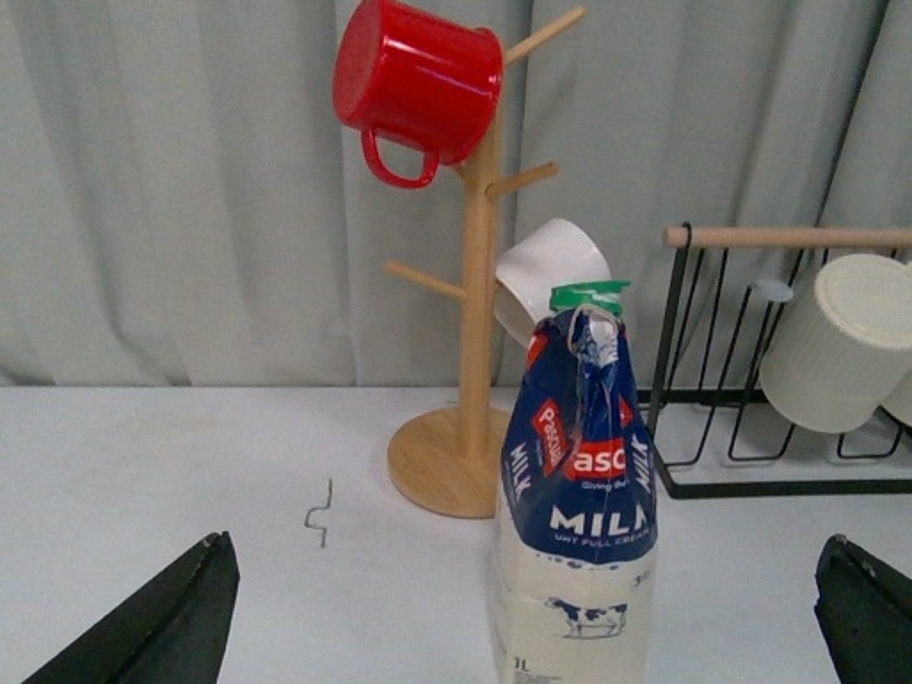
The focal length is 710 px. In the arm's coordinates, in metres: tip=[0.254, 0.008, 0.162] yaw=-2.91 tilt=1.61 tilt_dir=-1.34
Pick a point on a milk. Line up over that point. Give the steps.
Milk: at (578, 507)
Going straight down, the gripper lands: below the picture
Offset right in the picture ≈ 0.050 m
Offset up in the picture ≈ 0.159 m
Picture right, in the arm's axes = (cos(yaw), sin(yaw)) = (cos(-2.91), sin(-2.91)) = (-0.973, -0.230)
Picture up, in the arm's axes = (-sin(yaw), cos(yaw)) = (0.230, -0.973)
Move = offset right × picture right + offset up × picture up = 0.050 × (-0.973, -0.230) + 0.159 × (0.230, -0.973) = (-0.012, -0.166) m
Goal = tip + move = (0.254, 0.008) + (-0.012, -0.166) = (0.242, -0.158) m
Distance to move = √((-0.012)² + (-0.166)²) = 0.166 m
Already lined up (within 0.02 m)? 0.166 ≥ 0.02, so no
